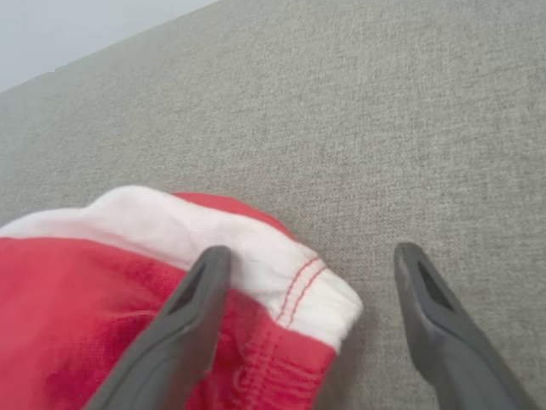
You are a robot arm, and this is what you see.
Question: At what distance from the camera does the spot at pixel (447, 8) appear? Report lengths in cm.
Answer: 17.5 centimeters.

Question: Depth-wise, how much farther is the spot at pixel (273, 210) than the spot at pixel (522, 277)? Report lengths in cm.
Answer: 5.4 centimeters.

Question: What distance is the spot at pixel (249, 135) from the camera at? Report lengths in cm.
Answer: 18.5 centimeters.

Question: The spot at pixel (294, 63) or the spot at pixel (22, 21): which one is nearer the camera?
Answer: The spot at pixel (294, 63).

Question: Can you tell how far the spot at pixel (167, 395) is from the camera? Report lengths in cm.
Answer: 7.0 centimeters.

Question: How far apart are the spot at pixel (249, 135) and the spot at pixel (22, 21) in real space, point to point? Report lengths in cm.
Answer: 57.5 centimeters.

